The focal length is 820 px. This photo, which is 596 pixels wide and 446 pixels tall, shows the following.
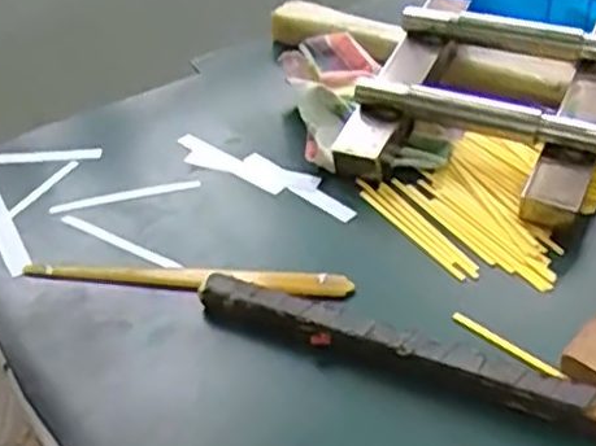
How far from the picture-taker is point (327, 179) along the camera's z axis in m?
0.618

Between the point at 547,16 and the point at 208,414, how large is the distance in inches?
18.26

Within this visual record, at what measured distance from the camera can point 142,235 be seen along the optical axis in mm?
580

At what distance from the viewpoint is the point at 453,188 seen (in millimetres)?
591

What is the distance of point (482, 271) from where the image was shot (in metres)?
0.526

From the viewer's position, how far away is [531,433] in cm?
43.2

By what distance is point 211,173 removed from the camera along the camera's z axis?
62.0 centimetres

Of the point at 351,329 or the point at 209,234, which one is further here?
the point at 209,234

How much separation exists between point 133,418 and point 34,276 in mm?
147

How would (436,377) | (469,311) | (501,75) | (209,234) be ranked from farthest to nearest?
(501,75) → (209,234) → (469,311) → (436,377)

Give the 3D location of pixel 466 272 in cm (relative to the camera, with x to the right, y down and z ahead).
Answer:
(10.8, 3.2, 52.4)

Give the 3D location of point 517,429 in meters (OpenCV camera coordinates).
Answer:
(0.116, 0.109, 0.434)

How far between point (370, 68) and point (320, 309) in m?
0.267

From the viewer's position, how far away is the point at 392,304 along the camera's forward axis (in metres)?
0.500

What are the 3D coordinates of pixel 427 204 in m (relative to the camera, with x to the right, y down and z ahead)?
(0.093, -0.013, 0.585)

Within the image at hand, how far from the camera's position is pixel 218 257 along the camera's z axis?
55.5cm

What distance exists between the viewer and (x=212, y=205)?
59.8cm

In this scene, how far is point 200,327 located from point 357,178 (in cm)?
18.6

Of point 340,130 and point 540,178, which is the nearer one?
point 540,178

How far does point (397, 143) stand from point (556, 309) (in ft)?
0.562

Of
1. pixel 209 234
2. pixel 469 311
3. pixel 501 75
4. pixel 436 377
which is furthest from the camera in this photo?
pixel 501 75

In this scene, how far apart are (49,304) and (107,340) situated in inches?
2.17
